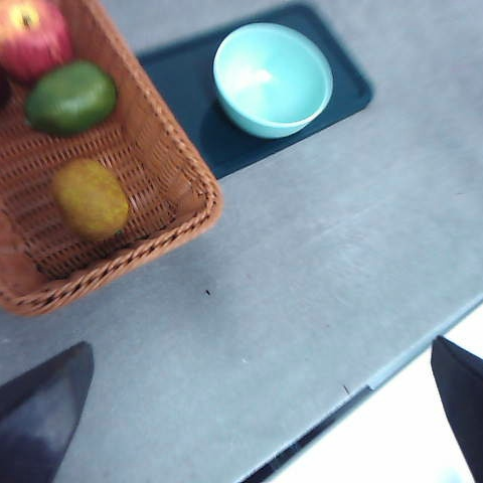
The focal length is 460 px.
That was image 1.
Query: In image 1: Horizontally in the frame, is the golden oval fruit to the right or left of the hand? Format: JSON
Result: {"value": "left"}
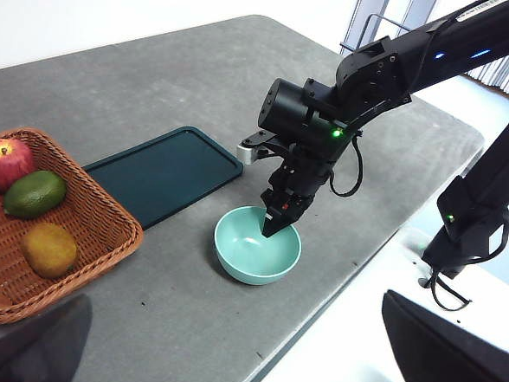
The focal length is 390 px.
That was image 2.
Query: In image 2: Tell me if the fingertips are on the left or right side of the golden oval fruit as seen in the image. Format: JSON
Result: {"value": "right"}
